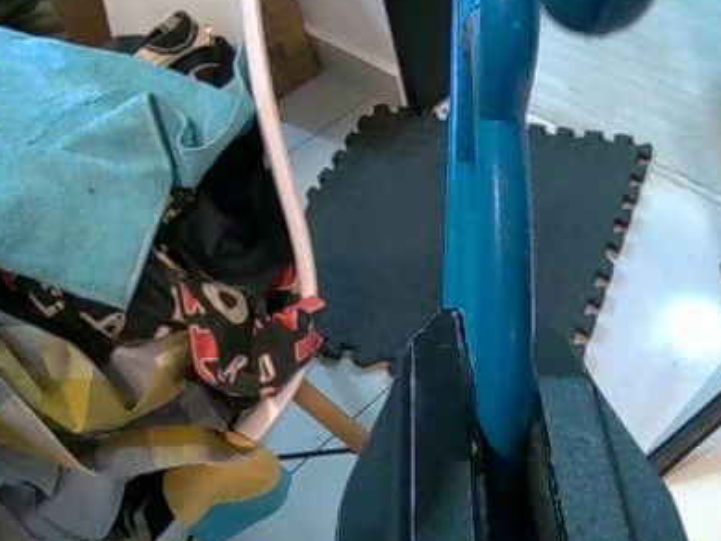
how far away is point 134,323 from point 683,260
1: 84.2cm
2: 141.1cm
1
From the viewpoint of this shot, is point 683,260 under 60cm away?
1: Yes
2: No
2
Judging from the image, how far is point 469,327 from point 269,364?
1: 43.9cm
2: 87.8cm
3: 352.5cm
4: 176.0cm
1
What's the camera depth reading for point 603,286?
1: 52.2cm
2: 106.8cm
2
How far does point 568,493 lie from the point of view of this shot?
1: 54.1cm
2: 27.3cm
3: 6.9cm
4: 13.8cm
3
